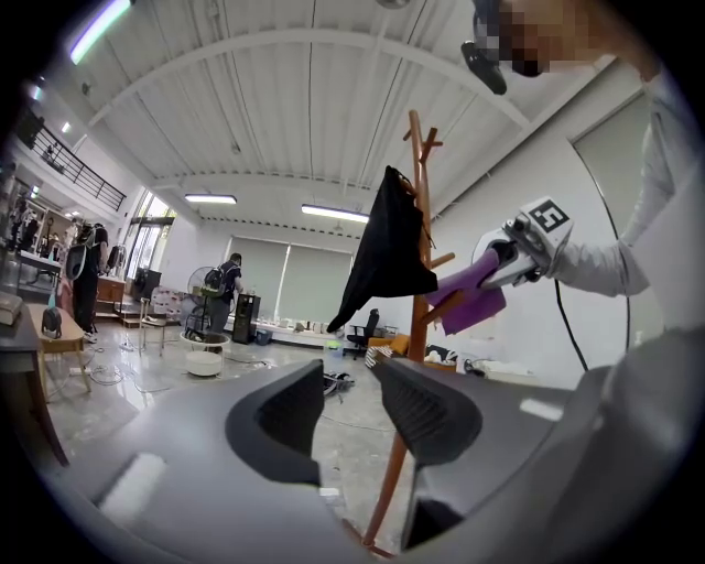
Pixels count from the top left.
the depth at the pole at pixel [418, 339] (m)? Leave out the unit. 0.29
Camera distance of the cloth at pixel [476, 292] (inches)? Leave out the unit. 9
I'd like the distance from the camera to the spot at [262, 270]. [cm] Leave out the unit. 387
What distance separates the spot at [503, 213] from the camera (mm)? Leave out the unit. 1336
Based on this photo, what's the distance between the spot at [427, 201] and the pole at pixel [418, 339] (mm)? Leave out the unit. 303
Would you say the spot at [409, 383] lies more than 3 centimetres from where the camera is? yes
